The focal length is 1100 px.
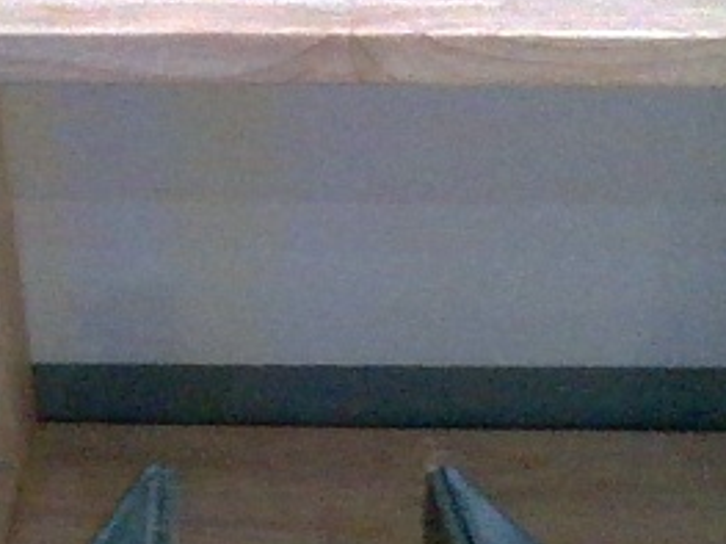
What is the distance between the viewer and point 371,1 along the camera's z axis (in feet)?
1.15

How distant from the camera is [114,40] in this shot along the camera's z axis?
1.053 feet

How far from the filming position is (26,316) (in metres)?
0.75

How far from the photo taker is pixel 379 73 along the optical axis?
1.098ft

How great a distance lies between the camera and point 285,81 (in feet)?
1.09

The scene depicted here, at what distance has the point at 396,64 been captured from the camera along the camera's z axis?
0.33 meters

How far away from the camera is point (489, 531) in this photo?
0.289 ft

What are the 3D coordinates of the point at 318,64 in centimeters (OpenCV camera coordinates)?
(-1.4, -6.2, 33.1)

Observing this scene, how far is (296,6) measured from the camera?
1.129ft

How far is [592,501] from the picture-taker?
76.8 cm
